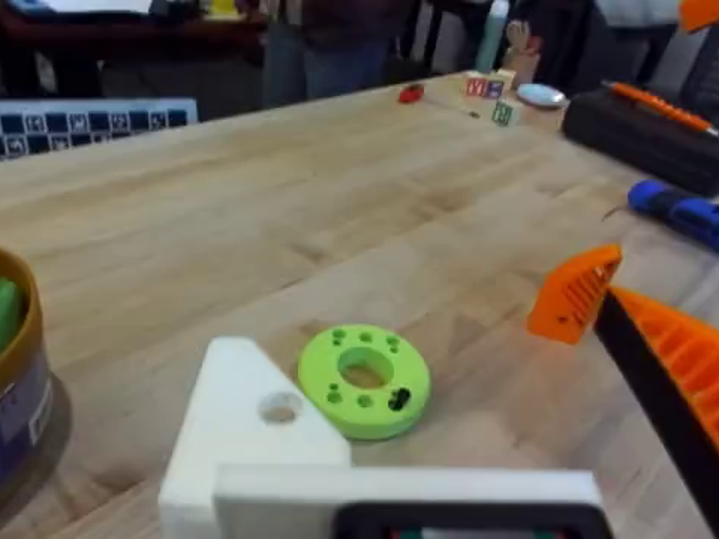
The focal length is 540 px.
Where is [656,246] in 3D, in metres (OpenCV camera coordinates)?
(0.325, -0.025, 0.604)

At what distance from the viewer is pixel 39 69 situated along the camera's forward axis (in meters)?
2.245

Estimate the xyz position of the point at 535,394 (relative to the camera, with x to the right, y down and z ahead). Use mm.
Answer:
(127, 91, 396)

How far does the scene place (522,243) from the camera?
0.566m

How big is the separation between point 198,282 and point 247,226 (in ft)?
0.307

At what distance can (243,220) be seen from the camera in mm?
522

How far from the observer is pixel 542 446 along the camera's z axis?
36.0 cm

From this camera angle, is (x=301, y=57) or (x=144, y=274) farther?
(x=301, y=57)

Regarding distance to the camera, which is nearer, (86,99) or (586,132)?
(586,132)

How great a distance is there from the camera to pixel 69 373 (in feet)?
1.142

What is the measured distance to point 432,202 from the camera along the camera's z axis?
60.5cm

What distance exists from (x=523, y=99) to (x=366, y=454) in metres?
0.786

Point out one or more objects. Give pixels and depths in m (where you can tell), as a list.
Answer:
- bright green ring (364, 381)
- bare white holder (253, 427)
- orange wedge (574, 294): 0.422 m

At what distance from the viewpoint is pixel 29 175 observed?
53.1cm

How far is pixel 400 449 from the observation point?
1.115 feet

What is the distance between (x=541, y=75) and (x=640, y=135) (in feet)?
3.443

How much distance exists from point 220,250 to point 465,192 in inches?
11.83

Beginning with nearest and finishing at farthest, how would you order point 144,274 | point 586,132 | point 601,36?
point 144,274 < point 586,132 < point 601,36
